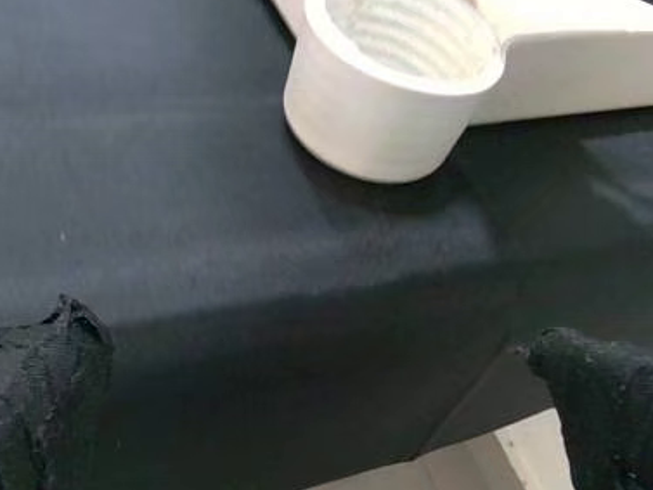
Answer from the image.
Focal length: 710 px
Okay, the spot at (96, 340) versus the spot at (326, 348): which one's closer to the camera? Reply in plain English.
The spot at (96, 340) is nearer.
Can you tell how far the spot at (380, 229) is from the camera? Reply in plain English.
About 25.4cm.
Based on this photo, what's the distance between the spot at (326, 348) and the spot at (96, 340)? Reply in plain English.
15.4cm or so.
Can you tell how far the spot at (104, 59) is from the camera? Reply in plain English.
26.6cm from the camera.
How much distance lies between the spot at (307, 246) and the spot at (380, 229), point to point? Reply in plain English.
About 3.1cm apart.
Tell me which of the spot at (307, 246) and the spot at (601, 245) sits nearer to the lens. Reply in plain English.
The spot at (307, 246) is nearer.
